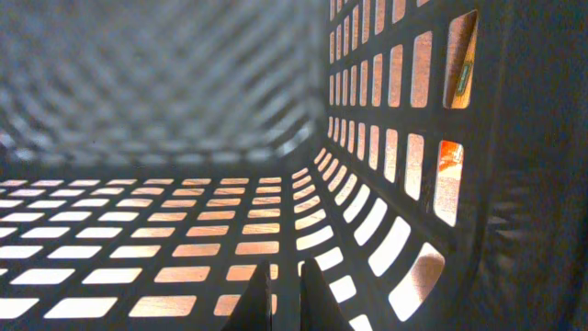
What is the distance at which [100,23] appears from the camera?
27.5 cm

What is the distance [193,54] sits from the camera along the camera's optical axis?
28.0 cm

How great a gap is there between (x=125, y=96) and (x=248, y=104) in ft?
0.396

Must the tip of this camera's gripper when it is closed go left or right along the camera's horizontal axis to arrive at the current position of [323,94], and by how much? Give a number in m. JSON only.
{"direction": "right", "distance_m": 0.031}

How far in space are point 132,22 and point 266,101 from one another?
14.3 centimetres

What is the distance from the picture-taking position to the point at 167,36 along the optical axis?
0.907ft

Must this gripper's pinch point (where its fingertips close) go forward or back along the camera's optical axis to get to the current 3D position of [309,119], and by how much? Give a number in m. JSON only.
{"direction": "forward", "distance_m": 0.198}

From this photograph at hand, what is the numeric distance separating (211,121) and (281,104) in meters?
0.071

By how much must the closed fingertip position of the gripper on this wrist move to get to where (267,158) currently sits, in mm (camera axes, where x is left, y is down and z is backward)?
(24, -41, -206)

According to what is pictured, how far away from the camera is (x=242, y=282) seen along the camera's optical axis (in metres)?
0.172

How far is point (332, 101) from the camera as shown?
10.72 inches

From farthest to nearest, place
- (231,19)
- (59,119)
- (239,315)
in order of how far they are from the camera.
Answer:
(59,119) → (231,19) → (239,315)

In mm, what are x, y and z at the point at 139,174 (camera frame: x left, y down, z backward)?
(155, 10, -302)

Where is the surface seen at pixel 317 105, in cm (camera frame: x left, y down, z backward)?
(-2.5, -5.8, -29.0)

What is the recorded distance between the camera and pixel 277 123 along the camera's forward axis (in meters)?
0.294

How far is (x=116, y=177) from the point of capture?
0.986 ft

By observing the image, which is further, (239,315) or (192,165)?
(192,165)

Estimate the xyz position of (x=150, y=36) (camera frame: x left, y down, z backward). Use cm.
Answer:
(13.2, -12.0, -27.7)

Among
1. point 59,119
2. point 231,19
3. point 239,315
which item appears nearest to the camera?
point 239,315

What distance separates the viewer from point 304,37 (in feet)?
0.905

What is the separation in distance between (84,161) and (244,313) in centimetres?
31.6

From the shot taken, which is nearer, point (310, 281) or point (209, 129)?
point (310, 281)

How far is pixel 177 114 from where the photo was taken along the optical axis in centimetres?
29.2

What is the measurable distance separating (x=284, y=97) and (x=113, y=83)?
0.166m

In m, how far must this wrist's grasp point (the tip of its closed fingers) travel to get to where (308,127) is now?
0.213

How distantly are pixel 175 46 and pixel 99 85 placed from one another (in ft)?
0.279

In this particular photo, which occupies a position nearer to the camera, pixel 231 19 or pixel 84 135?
pixel 231 19
